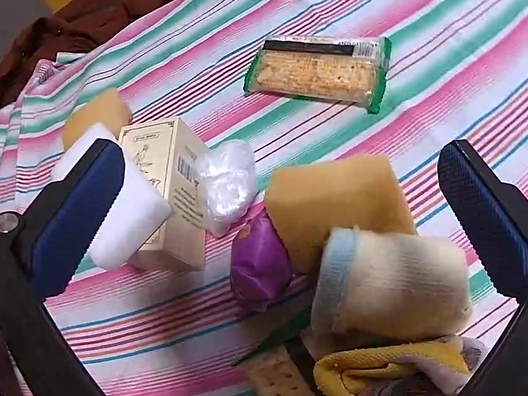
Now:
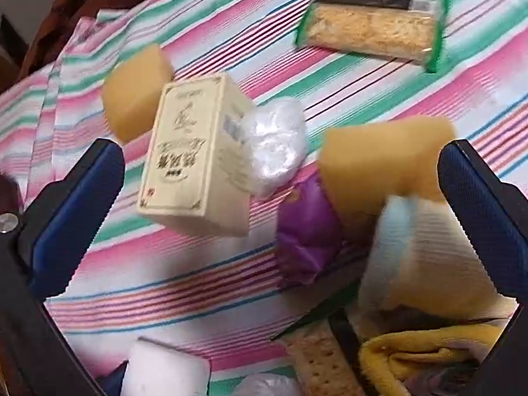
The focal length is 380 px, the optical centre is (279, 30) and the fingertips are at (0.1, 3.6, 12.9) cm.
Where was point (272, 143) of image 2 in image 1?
[224, 183]
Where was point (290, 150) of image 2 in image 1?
[241, 188]
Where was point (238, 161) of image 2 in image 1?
[193, 200]
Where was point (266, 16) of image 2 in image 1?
[218, 62]
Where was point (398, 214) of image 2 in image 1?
[343, 244]
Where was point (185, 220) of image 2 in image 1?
[145, 255]
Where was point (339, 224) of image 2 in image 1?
[288, 256]
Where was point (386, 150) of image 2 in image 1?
[331, 187]
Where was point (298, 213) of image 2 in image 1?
[250, 246]
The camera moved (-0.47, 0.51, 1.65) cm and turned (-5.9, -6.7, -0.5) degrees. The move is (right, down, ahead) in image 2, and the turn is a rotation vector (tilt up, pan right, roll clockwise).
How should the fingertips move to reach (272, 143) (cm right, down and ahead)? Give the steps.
In image 1: (224, 183)
Lens distortion: too large to triangulate
Estimated depth ≈ 21.0 cm
Right of the camera ≈ -0.4 cm
Down from the camera ≈ 6.5 cm
From the fingertips = (right, down, depth) - fingertips = (-0.4, 6.5, 21.0) - (0.1, 3.6, 12.9) = (-0.5, 2.9, 8.1) cm
Between the fingers? no
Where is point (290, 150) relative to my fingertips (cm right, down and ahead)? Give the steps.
In image 1: (241, 188)
Lens distortion: too large to triangulate
Estimated depth ≈ 20.7 cm
Right of the camera ≈ 0.6 cm
Down from the camera ≈ 6.8 cm
From the fingertips = (right, down, depth) - fingertips = (0.6, 6.8, 20.7) - (0.1, 3.6, 12.9) = (0.5, 3.2, 7.8) cm
Between the fingers? no
